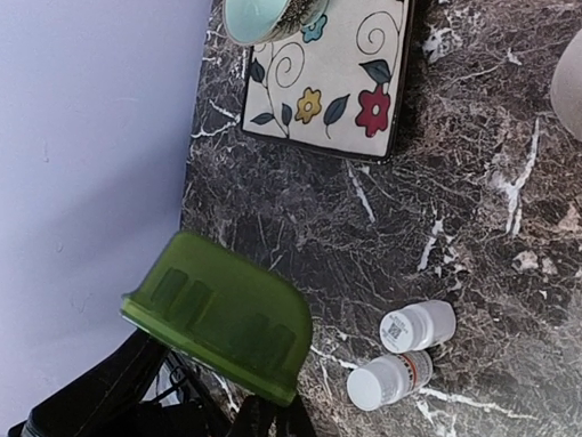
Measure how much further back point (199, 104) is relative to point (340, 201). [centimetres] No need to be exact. 22 cm
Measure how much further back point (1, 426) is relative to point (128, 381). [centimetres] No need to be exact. 38 cm
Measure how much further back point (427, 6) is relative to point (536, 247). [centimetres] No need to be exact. 5 cm
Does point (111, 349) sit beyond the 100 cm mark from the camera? No
